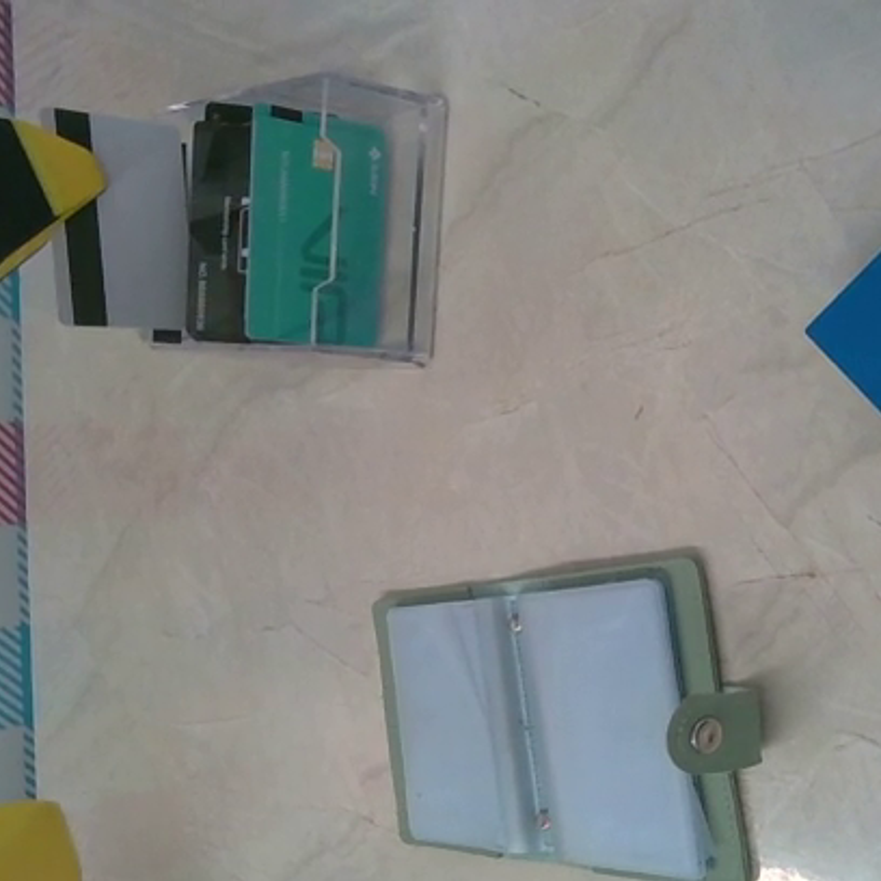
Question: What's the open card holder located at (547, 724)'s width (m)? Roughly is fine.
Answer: 0.10 m

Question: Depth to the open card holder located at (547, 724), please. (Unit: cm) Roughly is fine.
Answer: 30 cm

